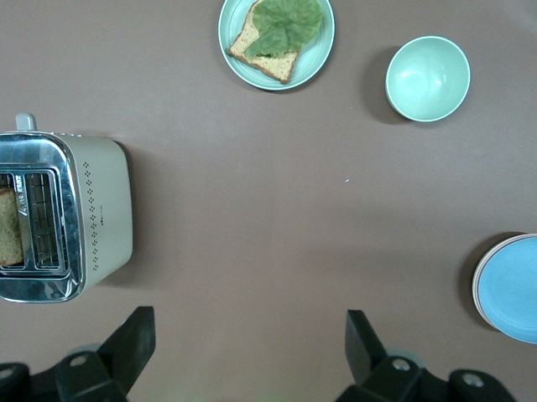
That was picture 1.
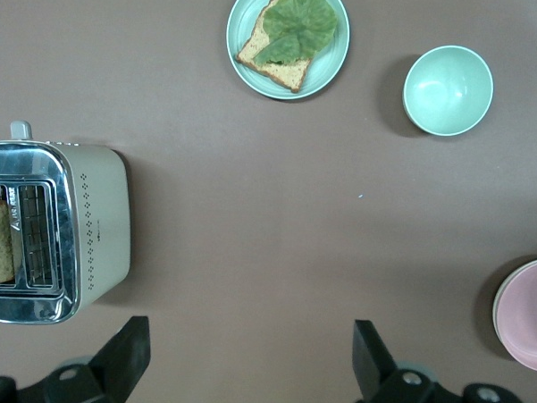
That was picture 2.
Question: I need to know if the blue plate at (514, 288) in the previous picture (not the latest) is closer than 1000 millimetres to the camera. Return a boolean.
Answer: true

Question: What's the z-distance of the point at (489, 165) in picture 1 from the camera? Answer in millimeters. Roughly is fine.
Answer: 592

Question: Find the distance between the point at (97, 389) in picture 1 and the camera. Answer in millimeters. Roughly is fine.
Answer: 85

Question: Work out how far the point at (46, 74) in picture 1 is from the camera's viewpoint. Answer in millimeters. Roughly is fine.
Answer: 599

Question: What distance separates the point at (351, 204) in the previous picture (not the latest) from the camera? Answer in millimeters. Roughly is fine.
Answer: 612

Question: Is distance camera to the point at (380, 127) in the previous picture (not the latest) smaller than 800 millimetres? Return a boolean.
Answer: true

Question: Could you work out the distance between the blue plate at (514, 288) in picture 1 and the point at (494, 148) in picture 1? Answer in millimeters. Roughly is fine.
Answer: 264

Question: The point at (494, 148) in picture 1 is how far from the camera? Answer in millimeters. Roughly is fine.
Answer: 588

